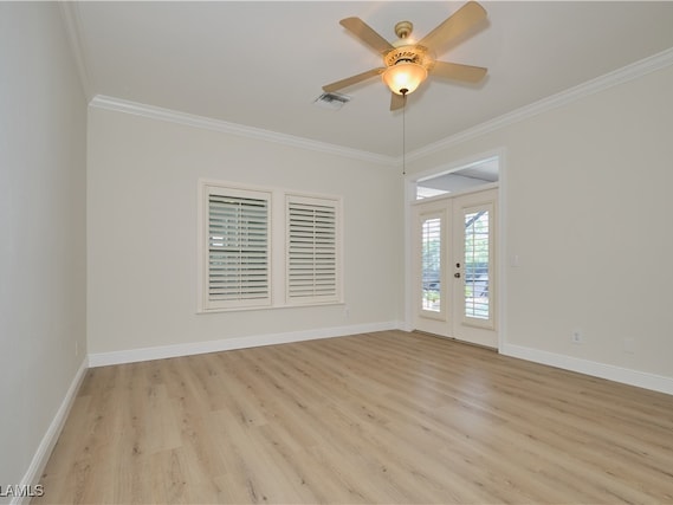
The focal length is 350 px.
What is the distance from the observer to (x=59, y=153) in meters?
2.43

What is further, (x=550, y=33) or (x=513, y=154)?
(x=513, y=154)

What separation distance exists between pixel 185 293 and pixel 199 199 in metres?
1.14

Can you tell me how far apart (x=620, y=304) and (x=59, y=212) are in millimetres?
4650

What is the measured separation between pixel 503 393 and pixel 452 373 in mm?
603

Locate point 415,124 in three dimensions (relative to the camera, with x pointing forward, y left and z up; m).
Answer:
(4.52, -1.01, 1.63)

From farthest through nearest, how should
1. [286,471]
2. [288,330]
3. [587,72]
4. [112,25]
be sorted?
[288,330], [587,72], [112,25], [286,471]

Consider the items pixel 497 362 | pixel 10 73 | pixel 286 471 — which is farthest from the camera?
pixel 497 362

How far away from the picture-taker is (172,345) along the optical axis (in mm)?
4108

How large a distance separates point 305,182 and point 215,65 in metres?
2.13

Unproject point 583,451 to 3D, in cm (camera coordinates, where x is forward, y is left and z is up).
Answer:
(203, -143, -115)

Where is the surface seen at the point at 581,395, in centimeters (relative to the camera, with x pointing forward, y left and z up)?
(288, -201, -118)

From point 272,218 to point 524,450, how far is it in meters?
3.74

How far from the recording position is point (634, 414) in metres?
2.52

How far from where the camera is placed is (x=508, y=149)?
4222mm

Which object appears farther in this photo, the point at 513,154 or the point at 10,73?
the point at 513,154

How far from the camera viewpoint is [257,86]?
3.57 m

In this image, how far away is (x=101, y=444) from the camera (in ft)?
6.97

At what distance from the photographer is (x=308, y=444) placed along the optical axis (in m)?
2.12

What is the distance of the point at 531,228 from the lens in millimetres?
3966

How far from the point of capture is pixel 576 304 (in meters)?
3.56

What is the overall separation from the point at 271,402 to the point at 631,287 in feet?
10.9

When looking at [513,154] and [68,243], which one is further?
[513,154]
